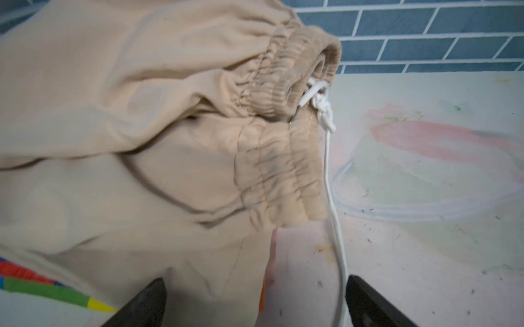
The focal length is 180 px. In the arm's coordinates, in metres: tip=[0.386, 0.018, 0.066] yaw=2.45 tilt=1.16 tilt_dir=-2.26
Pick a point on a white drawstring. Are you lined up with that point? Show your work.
White drawstring: at (315, 94)
Where the gripper would land if lowered straight down: (255, 300)
Error right in the picture ~ 0.041 m
Error up in the picture ~ 0.093 m
Picture right, in the arm's axes = (cos(yaw), sin(yaw)) = (cos(2.45), sin(2.45)) = (-0.770, 0.638)
Picture up, in the arm's axes = (-sin(yaw), cos(yaw)) = (-0.638, -0.770)
Move = error right * picture right + error up * picture up = 0.041 * (-0.770, 0.638) + 0.093 * (-0.638, -0.770) = (-0.091, -0.045) m
Target = tip + move = (0.386, 0.018) + (-0.091, -0.045) = (0.295, -0.027) m
Distance to move = sqrt((-0.091)**2 + (-0.045)**2) = 0.102 m
Lined up (within 0.02 m)? 0.102 >= 0.02, so no
